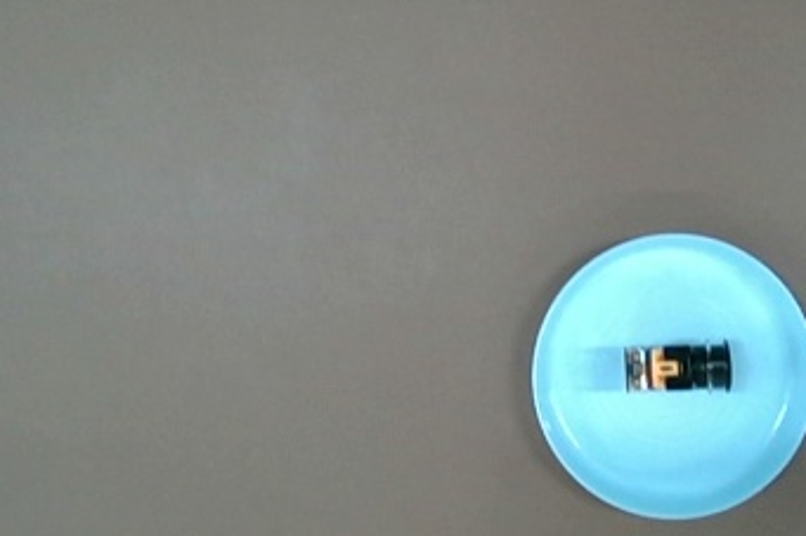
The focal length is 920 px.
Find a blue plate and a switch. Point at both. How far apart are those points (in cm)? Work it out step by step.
Blue plate: at (677, 473), depth ≈ 61.3 cm
Switch: at (681, 367), depth ≈ 58.2 cm
Difference across the image ≈ 7.5 cm
Depth difference = 61.3 - 58.2 = 3.1 cm
Total distance = √(difference across the image² + depth difference²) = √(7.5² + 3.1²) = 8.1 cm
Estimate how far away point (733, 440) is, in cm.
61.2
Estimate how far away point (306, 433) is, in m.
0.61
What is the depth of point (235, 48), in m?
0.62
